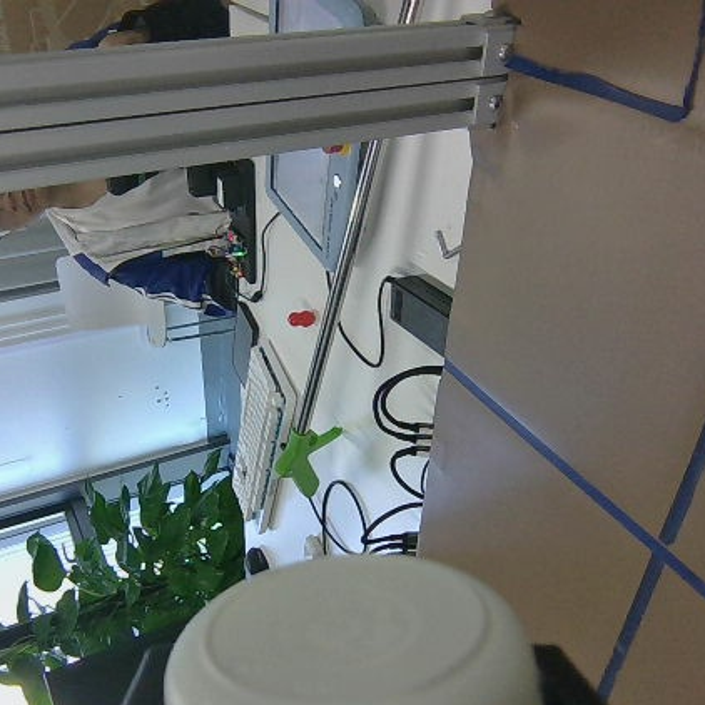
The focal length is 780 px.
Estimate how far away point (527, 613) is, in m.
0.64
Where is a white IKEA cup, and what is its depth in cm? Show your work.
Location: (343, 677)
Endpoints: (166, 679), (537, 679)
Apparent size = 537 - 166 = 371 px
Actual size: about 5.5 cm
Distance from the camera = focal length * actual size / apparent size = 780 * 5.5 / 371 = 11.6 cm
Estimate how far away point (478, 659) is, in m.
0.11
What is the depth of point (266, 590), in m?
0.13
